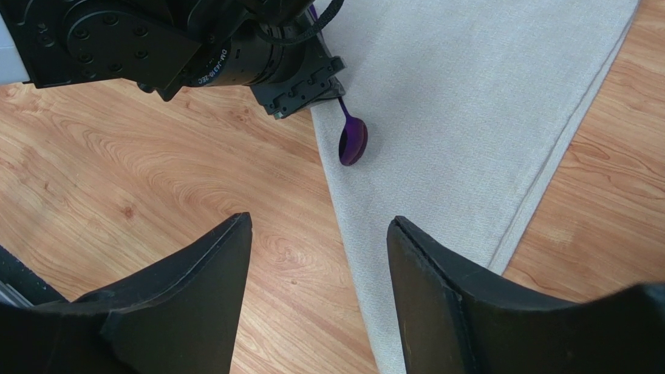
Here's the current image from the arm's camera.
I want to know how far the surface at (177, 261) is from the camera. Report lengths in inches. Digits only. -> 3.8
How far from the camera would you say the surface at (150, 141) is? Report lengths in inches. Digits only. -> 18.0
The surface at (519, 219) and the surface at (48, 58): which of them is farther from the lens? -> surface at (519, 219)
How far from the camera would you say the surface at (256, 176) is? Report lengths in inches. Digits only. -> 16.4
How far from the camera would you say the surface at (112, 43) is? Report lengths in inches. Digits only. -> 6.7
Can you measure the surface at (256, 176) to the surface at (48, 58)? Report lengths in inches. Digits only. -> 10.1
how far is it the surface at (214, 336) to the surface at (519, 219)
Report lengths in inches. Digits only. -> 12.6
Report the depth value at the surface at (214, 336). Report lengths in inches. Digits only. -> 4.0
